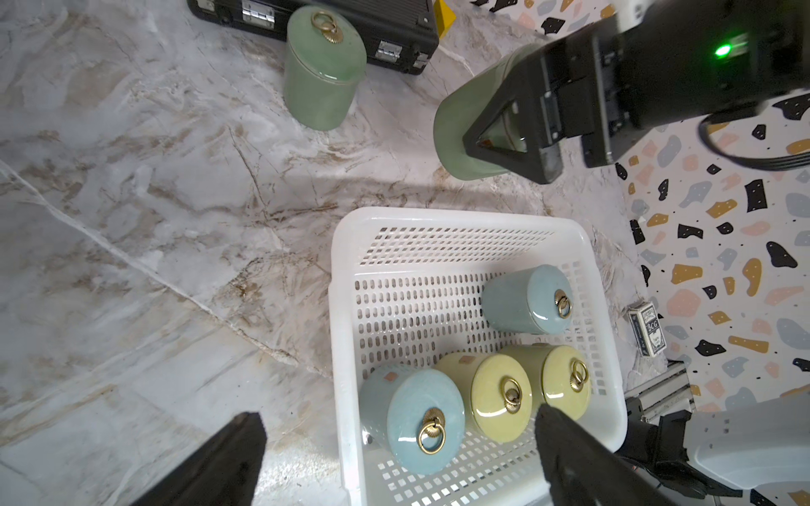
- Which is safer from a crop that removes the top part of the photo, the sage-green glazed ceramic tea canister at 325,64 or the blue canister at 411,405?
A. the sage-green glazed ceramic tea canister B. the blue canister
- B
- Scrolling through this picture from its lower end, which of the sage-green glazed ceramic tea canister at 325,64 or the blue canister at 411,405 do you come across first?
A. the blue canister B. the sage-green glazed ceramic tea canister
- A
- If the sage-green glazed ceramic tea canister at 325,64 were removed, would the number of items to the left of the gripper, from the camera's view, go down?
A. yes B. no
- A
